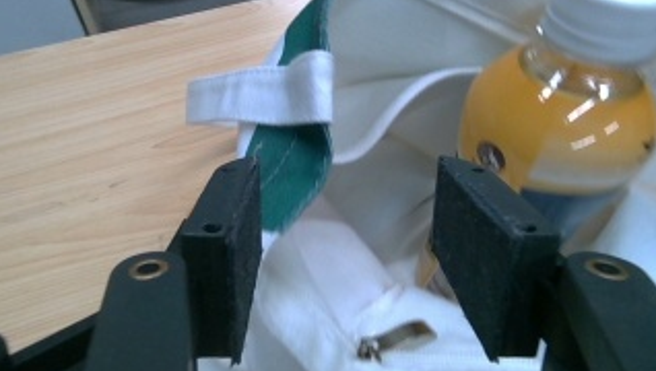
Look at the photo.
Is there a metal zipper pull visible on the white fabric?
Yes, a metal zipper pull is visible on the white fabric.

Compute the depth of the spot at (164, 102) in camera coordinates. Use mm.
346

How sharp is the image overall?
The image is somewhat soft and grainy, with fine details looking slightly blurred.

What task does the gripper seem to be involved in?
It seems to be putting an item into a white fabric bag or taking one out of it.

